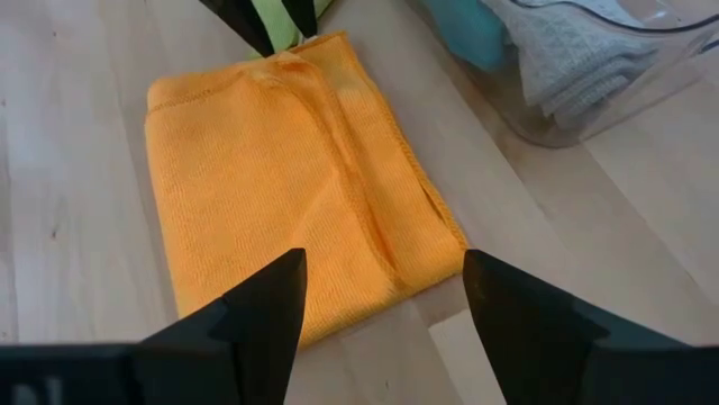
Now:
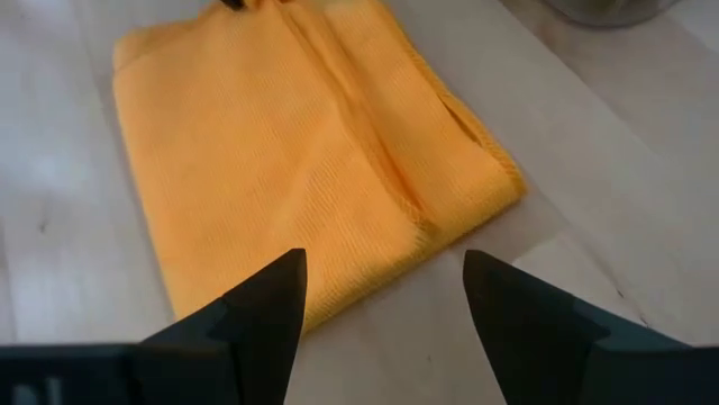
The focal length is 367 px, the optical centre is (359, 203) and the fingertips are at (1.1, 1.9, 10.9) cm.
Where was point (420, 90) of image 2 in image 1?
[404, 171]
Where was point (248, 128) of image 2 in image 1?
[261, 179]
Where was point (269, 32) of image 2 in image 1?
[288, 101]
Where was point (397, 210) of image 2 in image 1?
[377, 266]
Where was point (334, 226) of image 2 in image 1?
[326, 272]
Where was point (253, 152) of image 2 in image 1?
[263, 199]
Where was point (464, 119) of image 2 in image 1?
[435, 201]
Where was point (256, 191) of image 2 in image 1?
[263, 234]
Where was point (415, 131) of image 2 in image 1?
[396, 203]
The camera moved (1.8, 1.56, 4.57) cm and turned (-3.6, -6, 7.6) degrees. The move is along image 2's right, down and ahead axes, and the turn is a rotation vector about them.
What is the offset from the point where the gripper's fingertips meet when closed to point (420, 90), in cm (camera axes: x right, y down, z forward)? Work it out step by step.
Same point in image 1: (404, 171)
Lens distortion: small
With the camera's turn undone = (404, 171) rotated by (3.6, 6, -7.6) degrees = (438, 138)
Shift in y = 138 − 90 = 48 px
Pixels from centre = 138 − 203 = -65 px
Depth = (focal length × move down − pixels from centre × move ahead) ÷ shift = (367 × 1.56 − (-65) × 4.57) ÷ 48 = (572.52 − (-297.05)) ÷ 48 = 869.57 ÷ 48 = 18.1 cm
Right of the camera = (x − centre x) × depth ÷ focal length = (420 − 359) × 18.1 ÷ 367 = 3.0 cm
Down from the camera = (y − centre y) × depth ÷ focal length = (90 − 203) × 18.1 ÷ 367 = -5.6 cm
From the fingertips = (right, down, depth) − fingertips = (3.0, -5.6, 18.1) − (1.1, 1.9, 10.9) = (1.9, -7.5, 7.2) cm
Would the fingertips close on that exact spot? no
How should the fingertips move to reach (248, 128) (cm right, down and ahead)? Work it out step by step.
Same point in image 1: (261, 179)
Lens distortion: small
With the camera's turn undone = (261, 179) rotated by (3.6, 6, -7.6) degrees = (297, 167)
Shift in x = 297 − 248 = 49 px
Pixels from centre = 297 − 359 = -62 px
Depth = (focal length × move right − pixels from centre × move ahead) ÷ shift = (367 × 1.8 − (-62) × 4.57) ÷ 49 = (660.6 − (-283.34)) ÷ 49 = 943.94 ÷ 49 = 19.3 cm
Right of the camera = (x − centre x) × depth ÷ focal length = (248 − 359) × 19.3 ÷ 367 = -5.8 cm
Down from the camera = (y − centre y) × depth ÷ focal length = (128 − 203) × 19.3 ÷ 367 = -3.9 cm
From the fingertips = (right, down, depth) − fingertips = (-5.8, -3.9, 19.3) − (1.1, 1.9, 10.9) = (-6.9, -5.8, 8.4) cm
Would the fingertips close on that exact spot? no
